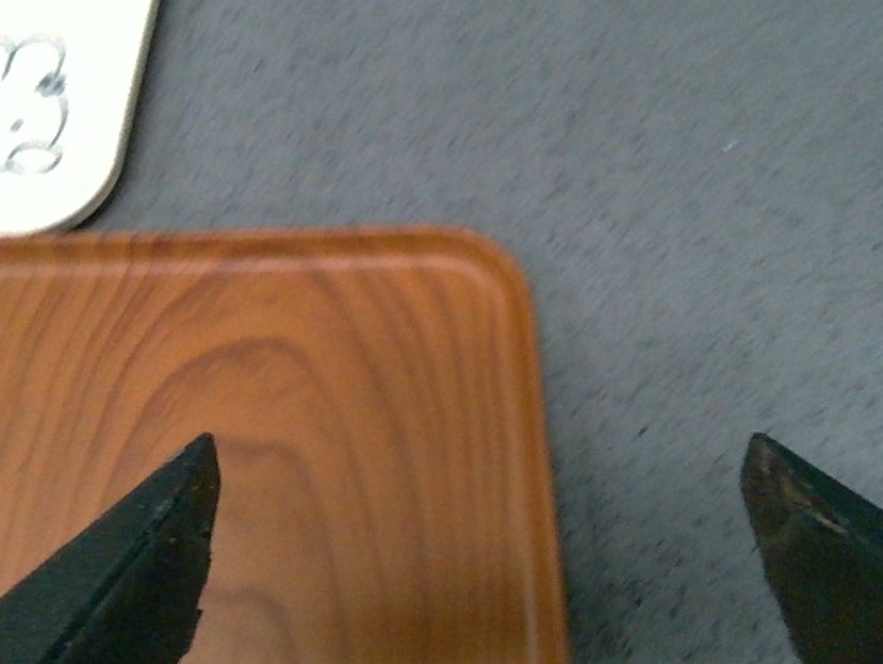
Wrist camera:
TCP to the orange wood-grain tray @ (x=197, y=375) along tool axis: 11.5 cm.
the orange wood-grain tray @ (x=197, y=375) left-right relation to gripper: Left.
